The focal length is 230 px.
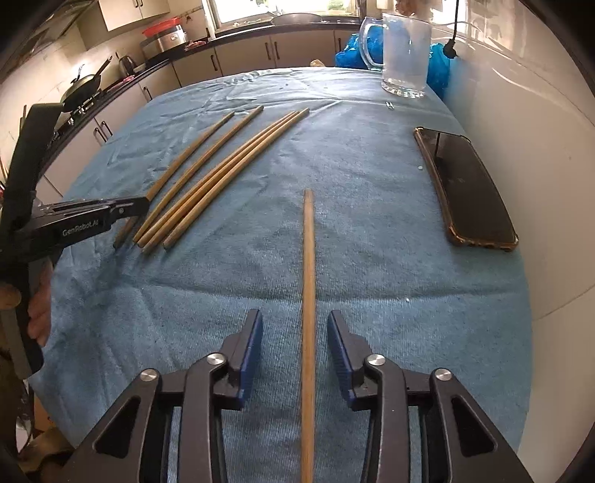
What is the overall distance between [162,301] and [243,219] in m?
0.090

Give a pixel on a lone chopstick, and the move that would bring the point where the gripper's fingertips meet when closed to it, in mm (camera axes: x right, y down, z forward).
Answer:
(308, 242), offset (9, -47, 30)

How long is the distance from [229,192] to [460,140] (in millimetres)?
271

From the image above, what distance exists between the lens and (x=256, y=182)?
196 mm

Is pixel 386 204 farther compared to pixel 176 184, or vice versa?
pixel 176 184

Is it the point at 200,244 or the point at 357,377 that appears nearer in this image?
the point at 357,377

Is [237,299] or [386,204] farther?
[386,204]

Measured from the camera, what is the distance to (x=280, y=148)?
218 mm

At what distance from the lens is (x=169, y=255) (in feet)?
0.554

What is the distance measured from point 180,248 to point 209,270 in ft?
0.125

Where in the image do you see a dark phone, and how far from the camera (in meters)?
(465, 186), 0.161 meters

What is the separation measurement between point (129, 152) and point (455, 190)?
45.7cm

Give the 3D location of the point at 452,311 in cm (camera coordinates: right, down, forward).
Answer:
(10.6, 3.6, 12.2)

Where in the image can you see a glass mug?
(405, 56)

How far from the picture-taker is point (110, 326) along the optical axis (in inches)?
5.55

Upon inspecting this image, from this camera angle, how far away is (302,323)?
0.133 m

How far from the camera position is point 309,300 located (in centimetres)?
13.8

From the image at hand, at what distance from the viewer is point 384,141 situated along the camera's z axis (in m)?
0.211

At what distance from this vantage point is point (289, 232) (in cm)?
16.6

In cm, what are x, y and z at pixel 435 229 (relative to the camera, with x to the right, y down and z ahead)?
(11.2, -2.1, 15.4)
